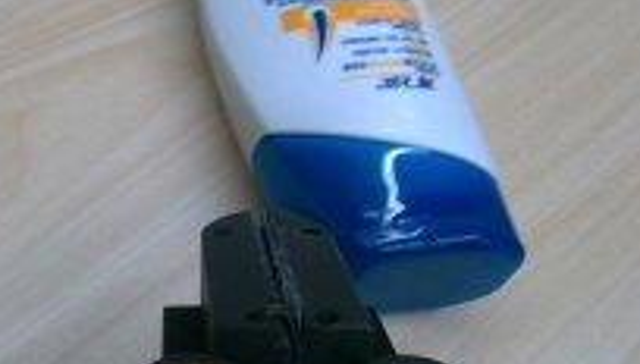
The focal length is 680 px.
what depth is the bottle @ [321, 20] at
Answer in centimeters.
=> 17.1 centimeters
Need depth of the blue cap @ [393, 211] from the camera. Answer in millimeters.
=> 144 millimeters
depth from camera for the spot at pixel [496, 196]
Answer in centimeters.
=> 15.6 centimeters
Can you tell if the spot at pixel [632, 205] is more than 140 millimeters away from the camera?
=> yes
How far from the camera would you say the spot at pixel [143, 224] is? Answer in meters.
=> 0.163 meters
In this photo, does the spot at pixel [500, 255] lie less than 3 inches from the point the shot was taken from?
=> no
